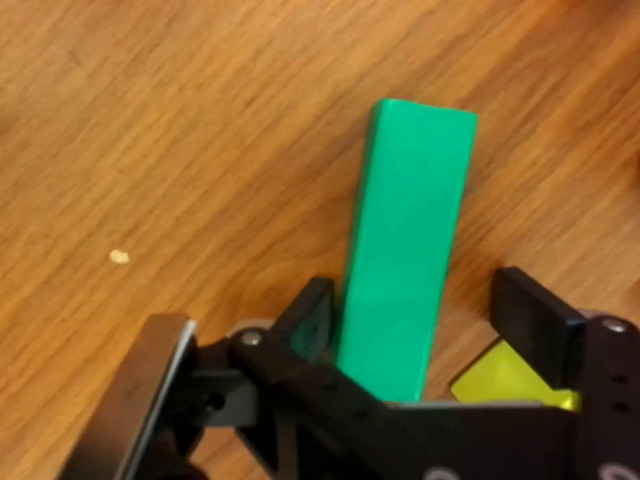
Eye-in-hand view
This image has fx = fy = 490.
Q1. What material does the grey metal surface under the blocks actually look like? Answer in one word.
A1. Wood

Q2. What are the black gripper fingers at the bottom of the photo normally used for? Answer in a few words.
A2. Grasping and holding objects

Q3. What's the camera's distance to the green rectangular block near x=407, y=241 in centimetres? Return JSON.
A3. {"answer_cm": 15.6}

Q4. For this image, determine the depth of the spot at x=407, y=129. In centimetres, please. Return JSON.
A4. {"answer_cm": 14.9}

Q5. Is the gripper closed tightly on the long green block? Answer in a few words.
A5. No, there's a gap on the right

